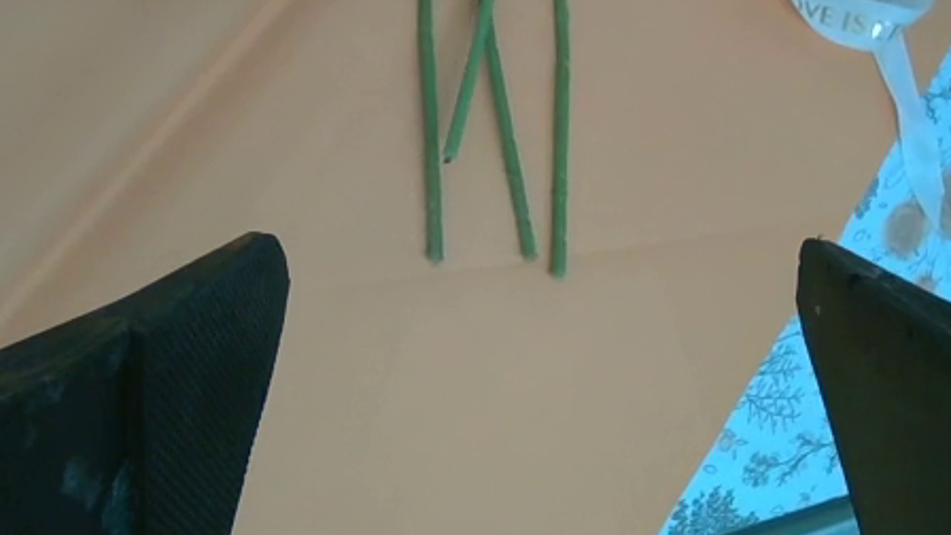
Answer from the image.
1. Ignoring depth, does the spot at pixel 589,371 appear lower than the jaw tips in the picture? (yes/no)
Yes
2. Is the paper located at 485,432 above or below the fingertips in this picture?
Below
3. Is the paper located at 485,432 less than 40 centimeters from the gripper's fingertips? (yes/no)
Yes
